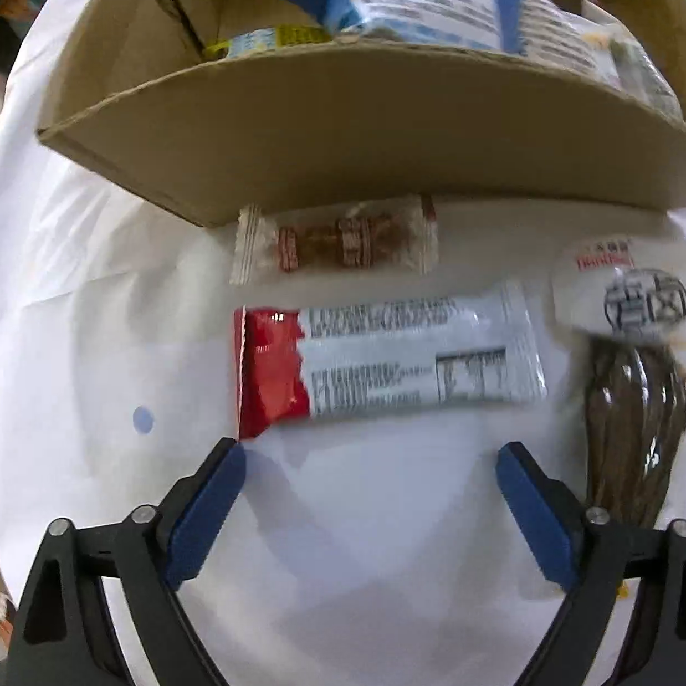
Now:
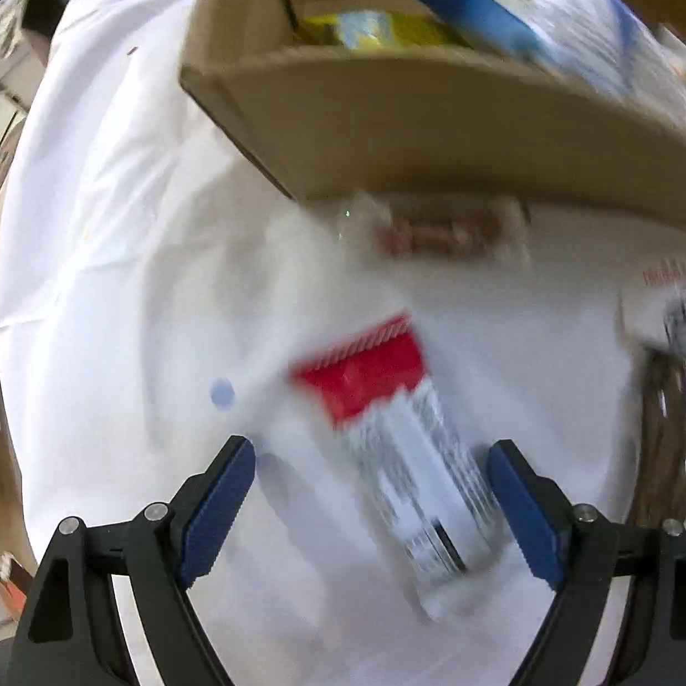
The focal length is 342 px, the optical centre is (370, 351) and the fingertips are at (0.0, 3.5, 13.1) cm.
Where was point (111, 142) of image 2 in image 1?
[53, 183]
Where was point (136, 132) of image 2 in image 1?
[73, 172]
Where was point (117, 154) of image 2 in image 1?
[58, 195]
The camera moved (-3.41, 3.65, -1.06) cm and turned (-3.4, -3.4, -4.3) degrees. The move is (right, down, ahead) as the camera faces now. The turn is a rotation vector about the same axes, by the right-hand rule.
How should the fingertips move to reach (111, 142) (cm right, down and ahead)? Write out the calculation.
Match in image 1: (53, 183)
Lens distortion: too large to triangulate
Estimated depth ~ 13.9 cm
Right of the camera ~ -16.6 cm
Down from the camera ~ -13.4 cm
From the fingertips = (right, down, depth) - fingertips = (-16.6, -13.4, 13.9) - (0.0, 3.5, 13.1) = (-16.6, -16.9, 0.8) cm
Between the fingers? no
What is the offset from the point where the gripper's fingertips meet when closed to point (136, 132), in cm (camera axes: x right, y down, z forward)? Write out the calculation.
Match in image 1: (73, 172)
Lens distortion: too large to triangulate
Estimated depth ~ 13.8 cm
Right of the camera ~ -14.3 cm
Down from the camera ~ -13.3 cm
From the fingertips = (right, down, depth) - fingertips = (-14.3, -13.3, 13.8) - (0.0, 3.5, 13.1) = (-14.3, -16.8, 0.7) cm
Between the fingers? no
